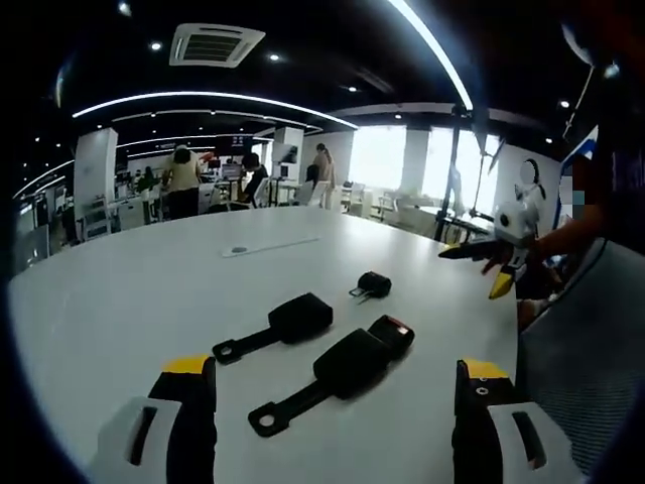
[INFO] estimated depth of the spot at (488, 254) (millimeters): 307
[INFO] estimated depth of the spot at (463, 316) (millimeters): 297
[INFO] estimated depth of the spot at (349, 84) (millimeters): 2987
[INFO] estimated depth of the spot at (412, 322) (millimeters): 282
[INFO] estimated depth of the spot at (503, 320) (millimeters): 281
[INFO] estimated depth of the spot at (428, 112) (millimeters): 3253
